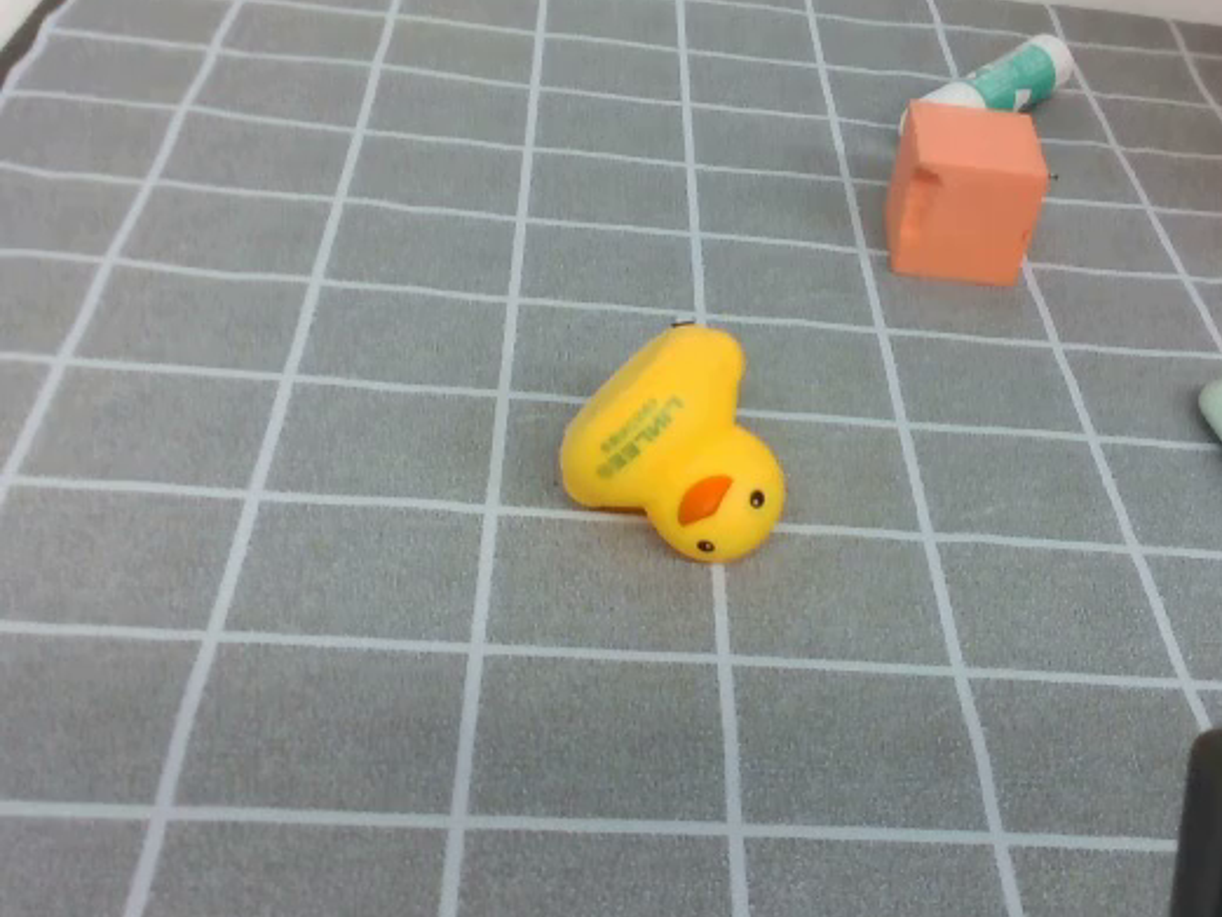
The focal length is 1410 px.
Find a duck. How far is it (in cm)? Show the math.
Location: (653, 444)
Endpoints: (597, 392), (783, 481)
Size in the image = √((783 - 597)² + (481 - 392)²) = 206 px
True size ≈ 4.4 cm
Depth = focal length · true size / size in the image = 1410 · 4.4 / 206 = 30.1 cm
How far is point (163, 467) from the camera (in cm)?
30.5
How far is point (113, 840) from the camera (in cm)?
23.7
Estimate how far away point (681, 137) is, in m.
0.452
